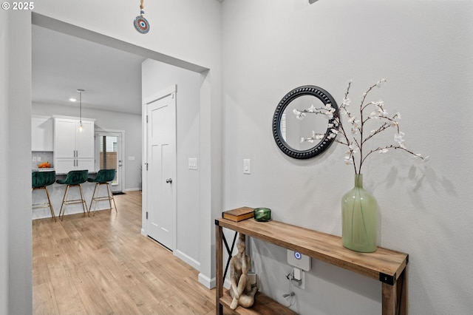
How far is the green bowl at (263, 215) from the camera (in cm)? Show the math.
Endpoints: (254, 214), (271, 214)
Actual size ≈ 13.1 cm
Size in pixels = 271 − 254 = 17 px
Focal length ≈ 230 px
Distance = focal length × actual size ÷ size in pixels = 230 × 13.1 ÷ 17 = 177.2 cm
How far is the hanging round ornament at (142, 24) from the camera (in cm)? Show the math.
Endpoints: (141, 16), (141, 33)
Actual size ≈ 13.0 cm
Size in pixels = 33 − 16 = 17 px
Distance = focal length × actual size ÷ size in pixels = 230 × 13.0 ÷ 17 = 175.9 cm
